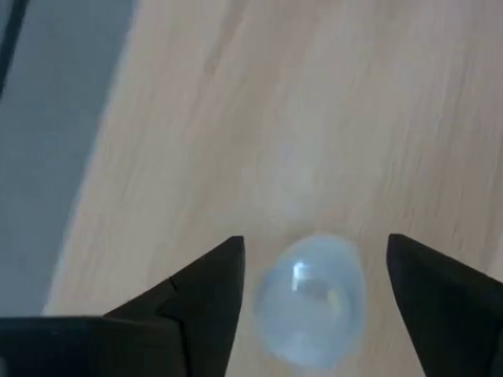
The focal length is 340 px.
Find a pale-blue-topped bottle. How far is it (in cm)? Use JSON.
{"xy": [311, 300], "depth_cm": 14.3}
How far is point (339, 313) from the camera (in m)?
0.14
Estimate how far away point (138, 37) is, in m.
0.17
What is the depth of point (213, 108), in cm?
16.0
